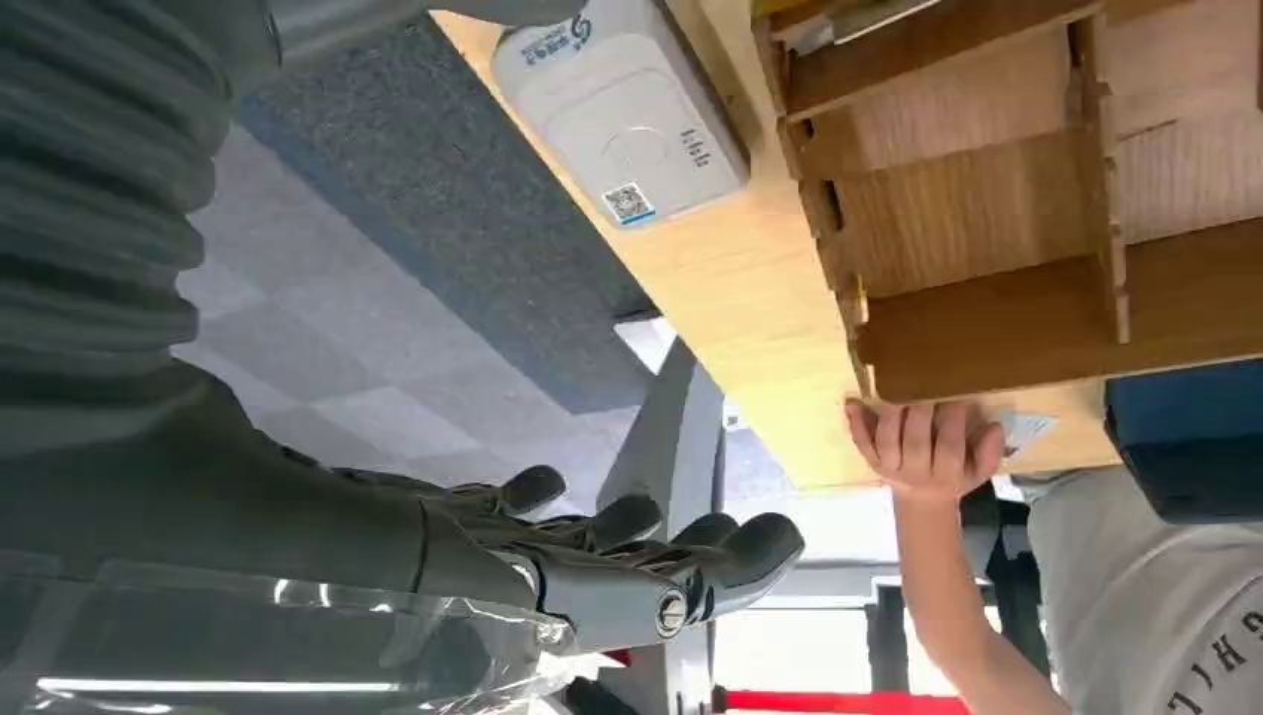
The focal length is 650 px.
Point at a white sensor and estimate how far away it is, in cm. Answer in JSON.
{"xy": [626, 105], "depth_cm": 30.3}
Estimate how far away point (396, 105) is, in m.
1.27
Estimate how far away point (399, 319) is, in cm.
189.4
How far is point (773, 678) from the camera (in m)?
3.37
